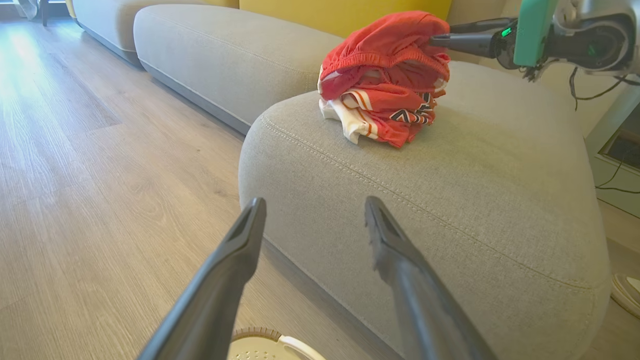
**Question:** Determine whether the spot at (156, 300) is located at a distance greater than 300mm from the camera.
**Answer:** yep

**Question:** Determine whether the spot at (362, 14) is located at a distance greater than 2000mm from the camera.
**Answer:** nope

**Question:** Determine whether the spot at (521, 333) is located at a distance greater than 600mm from the camera.
**Answer:** nope

**Question:** Determine whether the spot at (146, 295) is located at a distance greater than 1200mm from the camera.
**Answer:** nope

